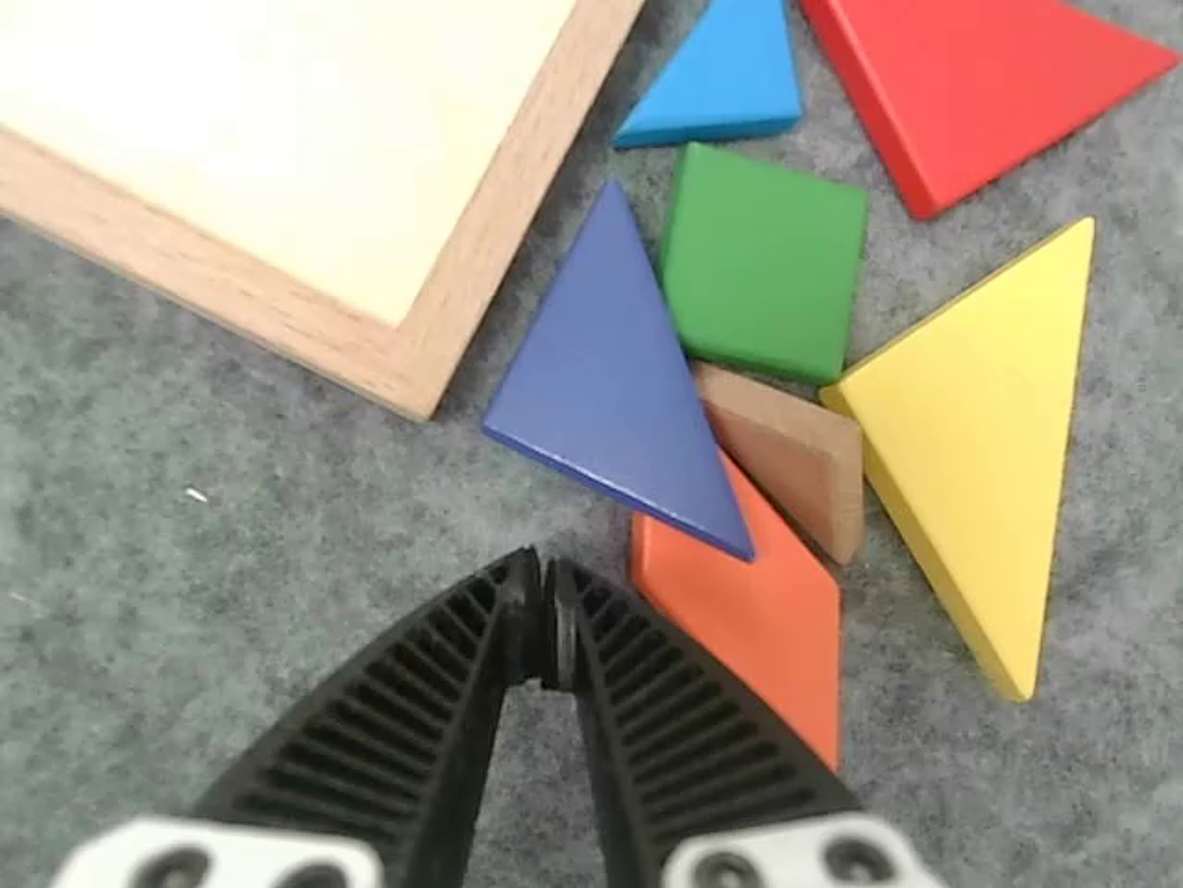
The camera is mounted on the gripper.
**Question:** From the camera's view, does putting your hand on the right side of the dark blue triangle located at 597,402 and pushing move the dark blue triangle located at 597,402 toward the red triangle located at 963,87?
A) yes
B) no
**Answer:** B)

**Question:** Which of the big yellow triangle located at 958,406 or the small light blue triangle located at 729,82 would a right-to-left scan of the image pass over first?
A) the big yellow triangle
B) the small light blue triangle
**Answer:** A)

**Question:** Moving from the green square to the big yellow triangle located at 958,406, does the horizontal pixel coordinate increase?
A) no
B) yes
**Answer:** B)

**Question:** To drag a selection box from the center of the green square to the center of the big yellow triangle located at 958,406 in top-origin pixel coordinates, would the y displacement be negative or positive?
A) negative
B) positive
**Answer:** B)

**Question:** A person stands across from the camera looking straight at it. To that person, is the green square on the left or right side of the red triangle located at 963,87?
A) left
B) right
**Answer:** B)

